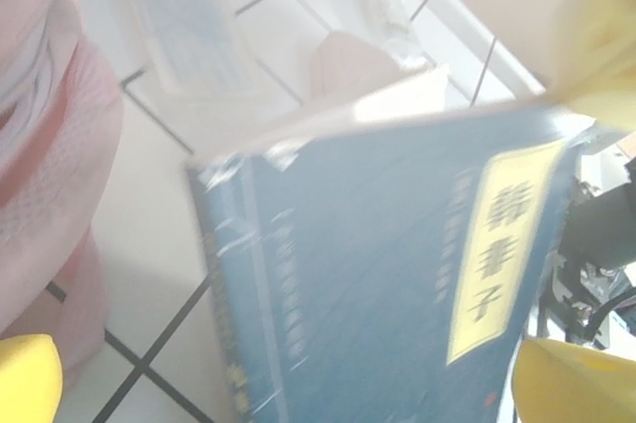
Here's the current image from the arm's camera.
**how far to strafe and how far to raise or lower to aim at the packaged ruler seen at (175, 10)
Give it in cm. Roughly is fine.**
7 cm to the left, 4 cm up

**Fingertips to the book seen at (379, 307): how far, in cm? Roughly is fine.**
about 7 cm

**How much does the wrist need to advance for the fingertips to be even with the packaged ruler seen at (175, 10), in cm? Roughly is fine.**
about 25 cm

